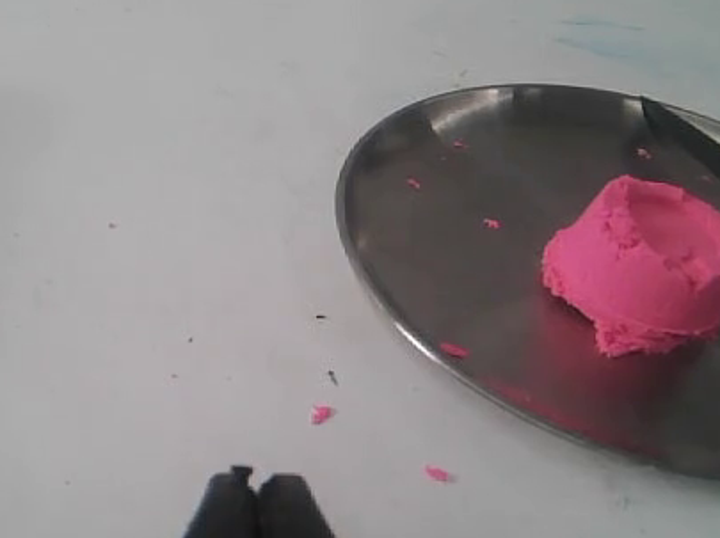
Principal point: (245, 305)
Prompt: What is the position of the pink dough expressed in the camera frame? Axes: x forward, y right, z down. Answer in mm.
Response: [329, 151, -16]

